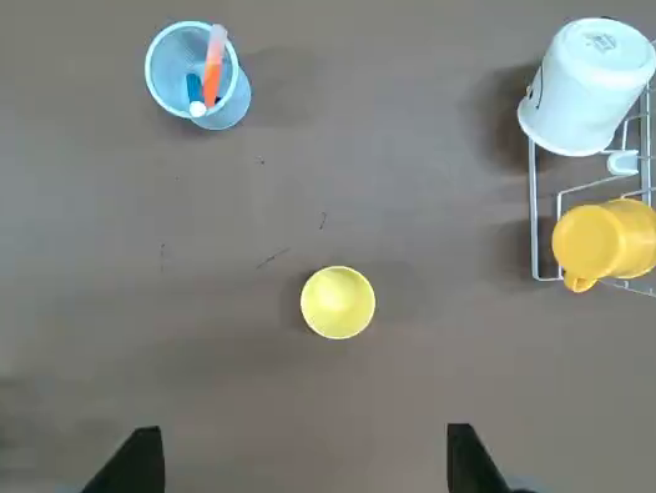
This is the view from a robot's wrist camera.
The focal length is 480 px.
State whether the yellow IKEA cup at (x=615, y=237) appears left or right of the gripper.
Right
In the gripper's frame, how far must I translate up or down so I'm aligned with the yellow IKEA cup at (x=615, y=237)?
Up: 0.04 m
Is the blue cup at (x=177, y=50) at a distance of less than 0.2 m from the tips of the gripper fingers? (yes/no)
No
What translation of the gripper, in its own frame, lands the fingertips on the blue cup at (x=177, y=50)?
Left: 0.15 m; up: 0.22 m; forward: 0.36 m
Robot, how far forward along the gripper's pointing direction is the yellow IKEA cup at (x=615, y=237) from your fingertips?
About 0.26 m
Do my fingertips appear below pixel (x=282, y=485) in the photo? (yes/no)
No
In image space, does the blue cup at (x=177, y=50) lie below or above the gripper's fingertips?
Above
